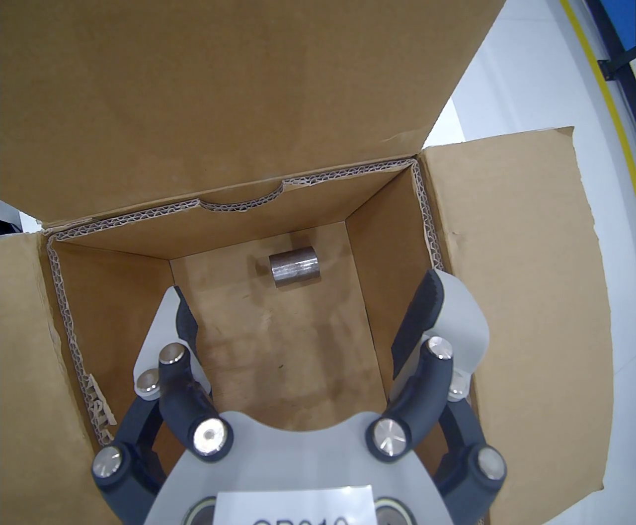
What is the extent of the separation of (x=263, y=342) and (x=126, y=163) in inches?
9.14

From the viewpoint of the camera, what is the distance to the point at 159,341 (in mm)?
90

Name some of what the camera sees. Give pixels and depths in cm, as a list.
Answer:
- short grey metal cylinder (295, 267): 26.2 cm

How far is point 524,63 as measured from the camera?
38.0cm

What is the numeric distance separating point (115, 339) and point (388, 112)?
0.221 metres

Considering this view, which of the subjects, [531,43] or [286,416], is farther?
[531,43]

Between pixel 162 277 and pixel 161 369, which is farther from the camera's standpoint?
pixel 162 277

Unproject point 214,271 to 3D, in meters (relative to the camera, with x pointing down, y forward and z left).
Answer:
(0.009, 0.283, 0.111)

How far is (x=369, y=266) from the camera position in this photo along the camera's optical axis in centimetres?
25.8

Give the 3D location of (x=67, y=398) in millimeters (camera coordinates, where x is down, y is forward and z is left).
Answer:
(73, 123, 132)

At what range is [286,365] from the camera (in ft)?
0.953

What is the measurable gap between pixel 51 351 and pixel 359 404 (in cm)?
29.9

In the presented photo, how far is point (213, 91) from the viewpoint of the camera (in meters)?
0.082

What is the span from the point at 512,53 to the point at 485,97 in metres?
0.132

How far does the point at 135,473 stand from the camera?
6.2 cm

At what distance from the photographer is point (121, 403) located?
6.03 inches

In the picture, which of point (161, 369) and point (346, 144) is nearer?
point (161, 369)

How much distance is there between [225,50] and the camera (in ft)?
0.229
